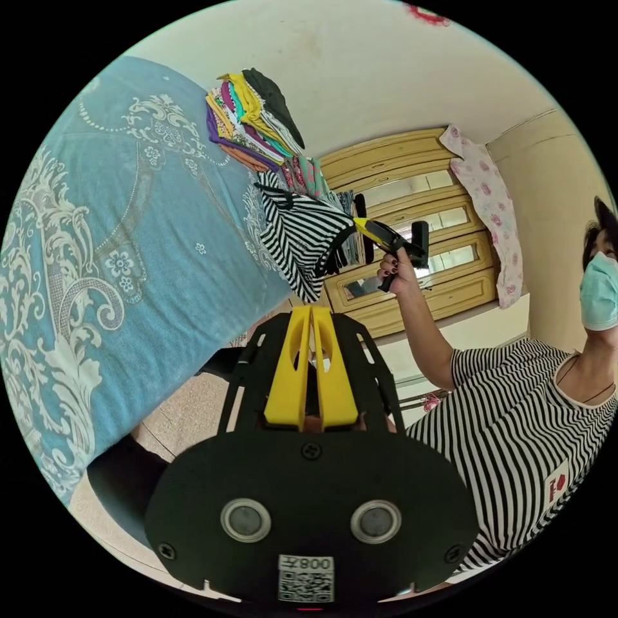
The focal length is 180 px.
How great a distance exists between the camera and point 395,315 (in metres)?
1.753

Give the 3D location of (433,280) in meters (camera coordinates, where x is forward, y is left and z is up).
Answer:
(1.569, -1.228, 0.335)

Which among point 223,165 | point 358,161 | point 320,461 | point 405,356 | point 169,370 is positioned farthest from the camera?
point 405,356

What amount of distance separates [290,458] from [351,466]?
0.062 feet

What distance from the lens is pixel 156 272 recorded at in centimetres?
21.1

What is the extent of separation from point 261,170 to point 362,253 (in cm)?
65.6

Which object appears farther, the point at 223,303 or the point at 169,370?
the point at 223,303

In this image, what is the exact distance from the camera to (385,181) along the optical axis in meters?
1.334

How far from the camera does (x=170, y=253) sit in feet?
0.789

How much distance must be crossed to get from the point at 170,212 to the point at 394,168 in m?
1.869

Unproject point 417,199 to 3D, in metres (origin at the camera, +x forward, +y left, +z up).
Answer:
(1.352, -1.010, 1.093)

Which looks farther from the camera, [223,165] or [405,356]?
[405,356]

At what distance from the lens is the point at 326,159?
1.346 metres

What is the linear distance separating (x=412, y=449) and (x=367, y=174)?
1.920m

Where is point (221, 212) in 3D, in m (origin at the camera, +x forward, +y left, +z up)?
(0.390, 0.234, 0.261)

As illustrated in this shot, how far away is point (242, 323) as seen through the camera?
0.369 meters

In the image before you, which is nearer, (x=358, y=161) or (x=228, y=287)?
(x=228, y=287)

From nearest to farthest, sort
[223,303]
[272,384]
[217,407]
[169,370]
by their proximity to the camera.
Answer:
[272,384]
[169,370]
[223,303]
[217,407]

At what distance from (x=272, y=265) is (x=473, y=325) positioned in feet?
7.055

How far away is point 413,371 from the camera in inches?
76.39

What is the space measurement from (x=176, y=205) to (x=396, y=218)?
1.754 meters

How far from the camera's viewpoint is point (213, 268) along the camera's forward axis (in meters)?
0.328

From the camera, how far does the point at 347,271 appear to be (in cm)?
168.9
